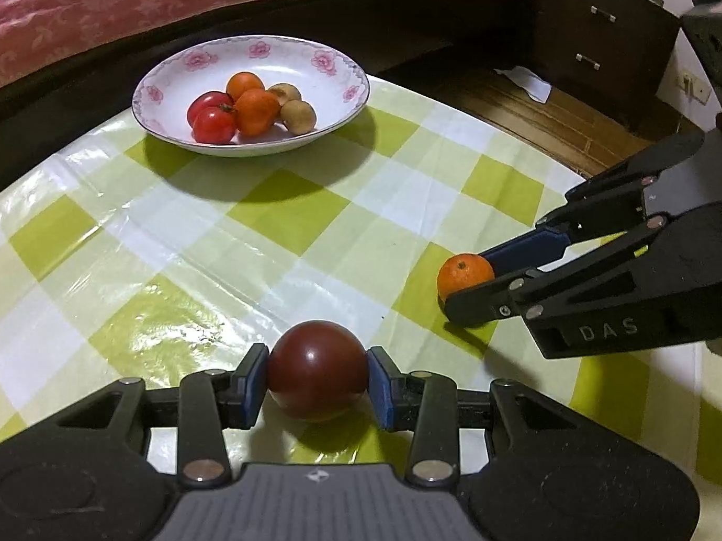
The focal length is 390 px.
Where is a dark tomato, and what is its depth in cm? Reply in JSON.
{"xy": [317, 369], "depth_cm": 12.5}
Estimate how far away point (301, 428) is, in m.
0.156
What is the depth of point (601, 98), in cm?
100.6
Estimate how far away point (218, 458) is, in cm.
6.5
